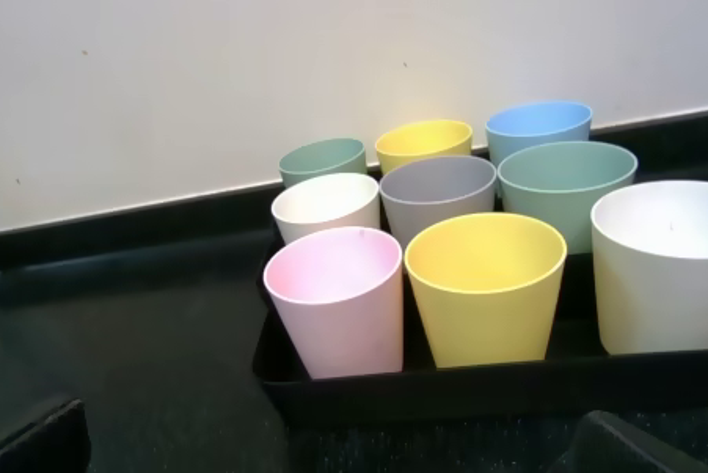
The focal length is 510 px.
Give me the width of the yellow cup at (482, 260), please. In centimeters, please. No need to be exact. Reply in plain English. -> The real width of the yellow cup at (482, 260) is roughly 7 centimeters.
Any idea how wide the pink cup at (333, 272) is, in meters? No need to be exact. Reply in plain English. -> The physical width of the pink cup at (333, 272) comes out to 0.06 meters.
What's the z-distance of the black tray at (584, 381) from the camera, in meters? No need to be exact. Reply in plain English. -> The black tray at (584, 381) sits 0.24 meters from the camera.
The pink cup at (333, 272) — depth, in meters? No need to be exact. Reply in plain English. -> The z-distance from the camera to the pink cup at (333, 272) is 0.31 meters.
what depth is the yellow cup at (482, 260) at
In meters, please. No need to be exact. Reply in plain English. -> Relative to the camera, the yellow cup at (482, 260) sits at a depth of 0.29 meters.
